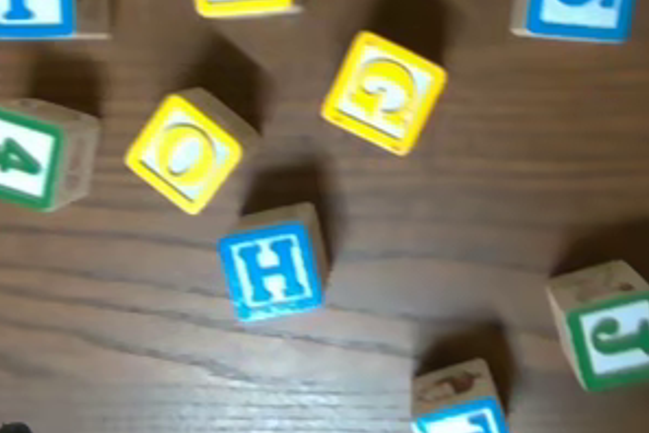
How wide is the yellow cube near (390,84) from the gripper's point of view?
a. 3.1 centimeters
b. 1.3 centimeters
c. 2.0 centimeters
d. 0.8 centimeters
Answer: a. 3.1 centimeters
